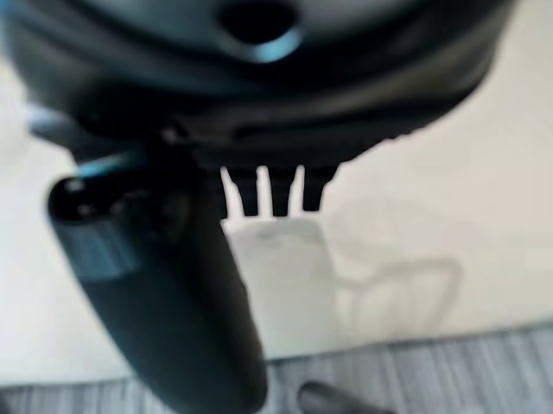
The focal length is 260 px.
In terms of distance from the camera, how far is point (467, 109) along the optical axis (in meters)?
0.216

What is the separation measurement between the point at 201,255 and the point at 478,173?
0.217m

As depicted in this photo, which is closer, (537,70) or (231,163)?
(231,163)

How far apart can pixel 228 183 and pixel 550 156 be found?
25.2 centimetres

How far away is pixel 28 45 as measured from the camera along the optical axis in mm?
42

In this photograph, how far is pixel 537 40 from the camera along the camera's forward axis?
22.7 cm

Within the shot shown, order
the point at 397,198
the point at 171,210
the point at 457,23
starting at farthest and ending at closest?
the point at 397,198
the point at 171,210
the point at 457,23

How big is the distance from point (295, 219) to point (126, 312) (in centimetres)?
15.6

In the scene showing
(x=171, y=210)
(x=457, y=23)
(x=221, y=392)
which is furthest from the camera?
(x=221, y=392)

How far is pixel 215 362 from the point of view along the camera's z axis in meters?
0.085

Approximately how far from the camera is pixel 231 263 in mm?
86

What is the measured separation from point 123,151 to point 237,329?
0.066m

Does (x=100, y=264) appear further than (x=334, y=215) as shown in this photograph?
No

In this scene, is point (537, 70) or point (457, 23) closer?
point (457, 23)

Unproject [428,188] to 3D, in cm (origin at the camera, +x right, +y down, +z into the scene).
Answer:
(11.7, -2.1, 20.0)

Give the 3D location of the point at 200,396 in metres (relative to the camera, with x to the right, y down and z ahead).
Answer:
(-0.026, 0.062, 0.089)

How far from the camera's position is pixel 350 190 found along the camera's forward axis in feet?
0.696

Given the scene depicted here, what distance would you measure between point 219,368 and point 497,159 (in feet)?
0.775

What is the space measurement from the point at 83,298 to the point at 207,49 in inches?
10.49

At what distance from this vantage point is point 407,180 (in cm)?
20.6

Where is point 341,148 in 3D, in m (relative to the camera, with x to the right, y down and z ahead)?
(0.017, -0.017, 0.068)

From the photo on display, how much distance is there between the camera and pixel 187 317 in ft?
0.246

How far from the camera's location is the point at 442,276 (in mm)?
180
